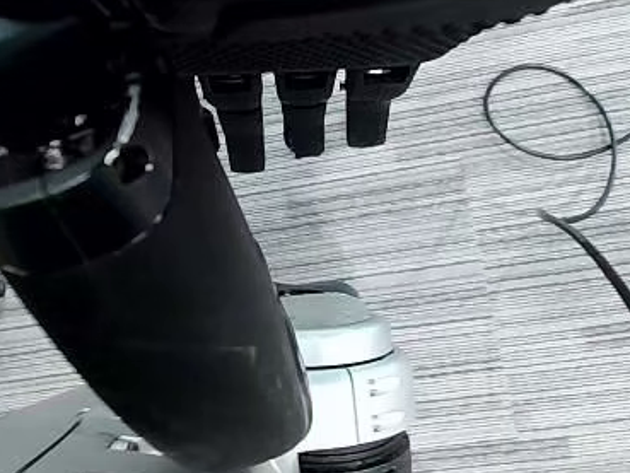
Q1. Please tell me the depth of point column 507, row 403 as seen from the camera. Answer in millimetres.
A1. 605 mm.

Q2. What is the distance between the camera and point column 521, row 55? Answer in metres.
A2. 0.62 m.

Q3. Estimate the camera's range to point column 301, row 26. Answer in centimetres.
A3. 6 cm.

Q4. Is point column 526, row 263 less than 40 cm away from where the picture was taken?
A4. No.

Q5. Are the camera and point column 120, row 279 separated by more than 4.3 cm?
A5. Yes.

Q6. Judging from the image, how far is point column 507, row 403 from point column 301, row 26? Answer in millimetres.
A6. 616 mm.

